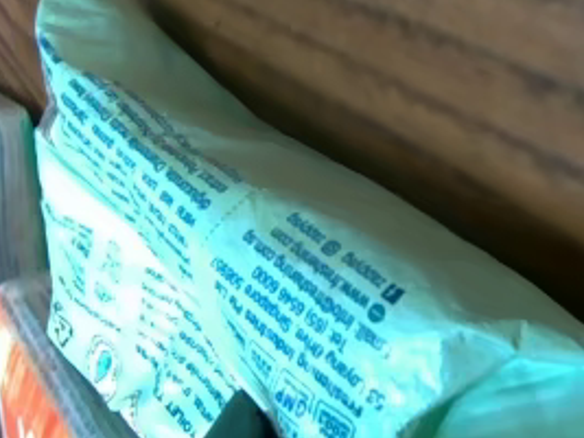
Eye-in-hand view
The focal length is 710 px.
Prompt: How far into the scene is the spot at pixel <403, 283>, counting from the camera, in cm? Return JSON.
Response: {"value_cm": 7.6}

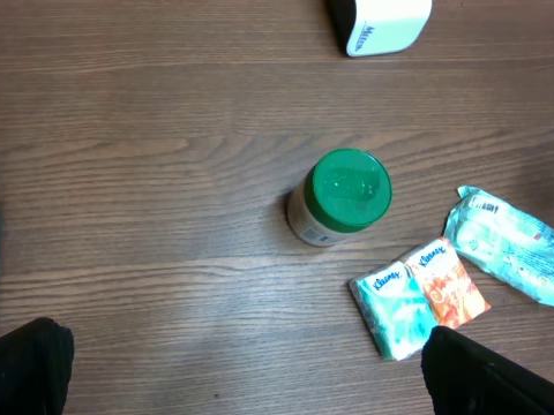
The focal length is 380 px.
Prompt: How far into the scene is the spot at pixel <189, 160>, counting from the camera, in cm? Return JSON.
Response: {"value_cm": 36.4}

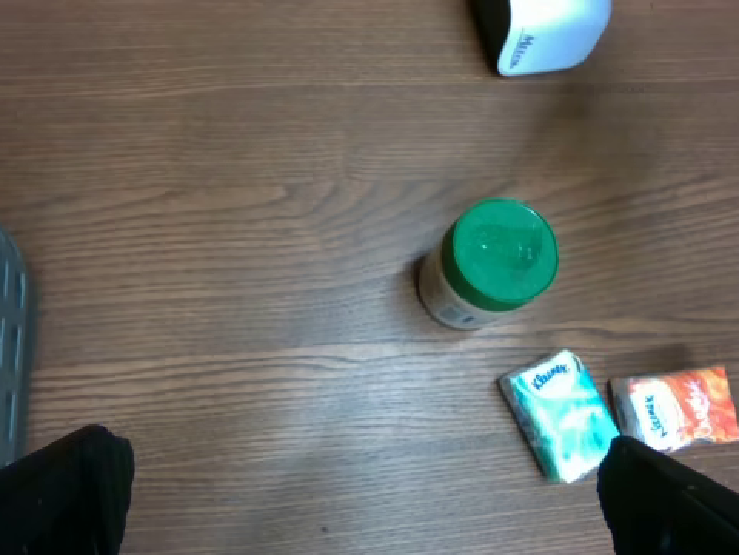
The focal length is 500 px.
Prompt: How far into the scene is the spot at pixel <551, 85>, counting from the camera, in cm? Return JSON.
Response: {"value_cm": 43.9}

